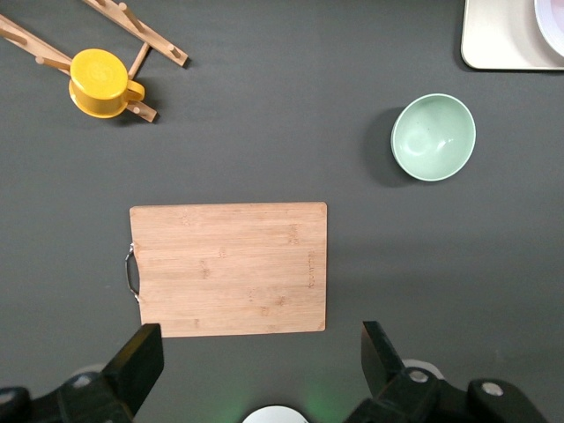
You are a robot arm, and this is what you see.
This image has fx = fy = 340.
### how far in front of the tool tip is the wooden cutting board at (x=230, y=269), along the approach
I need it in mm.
approximately 428 mm

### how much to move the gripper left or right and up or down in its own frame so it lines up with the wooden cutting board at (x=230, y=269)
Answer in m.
left: 0.085 m; down: 0.070 m

